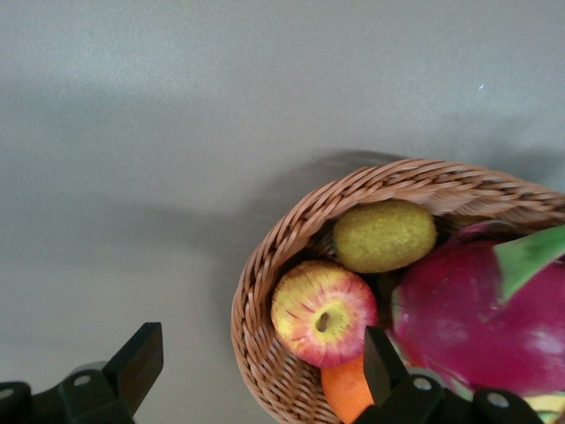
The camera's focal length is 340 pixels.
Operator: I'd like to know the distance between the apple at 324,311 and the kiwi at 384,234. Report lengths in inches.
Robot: 2.5 in
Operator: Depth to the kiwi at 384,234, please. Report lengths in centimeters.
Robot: 21.1 cm
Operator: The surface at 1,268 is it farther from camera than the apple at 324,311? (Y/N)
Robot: Y
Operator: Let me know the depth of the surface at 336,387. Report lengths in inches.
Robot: 9.6 in
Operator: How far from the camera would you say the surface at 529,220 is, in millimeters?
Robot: 216 mm
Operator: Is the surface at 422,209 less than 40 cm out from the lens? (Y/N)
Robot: Y
